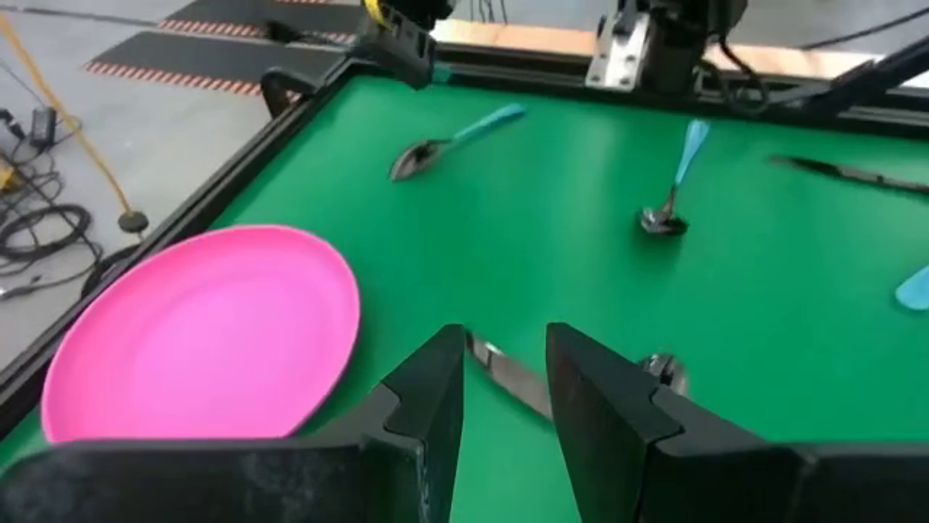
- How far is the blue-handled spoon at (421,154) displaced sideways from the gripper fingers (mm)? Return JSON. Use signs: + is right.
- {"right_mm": -57}
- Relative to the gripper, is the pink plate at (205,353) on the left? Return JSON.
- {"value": true}
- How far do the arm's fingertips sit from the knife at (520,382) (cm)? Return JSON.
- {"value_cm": 18.3}
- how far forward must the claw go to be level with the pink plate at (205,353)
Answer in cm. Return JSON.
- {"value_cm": 18.1}
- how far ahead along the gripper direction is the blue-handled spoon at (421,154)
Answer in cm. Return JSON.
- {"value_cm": 36.8}
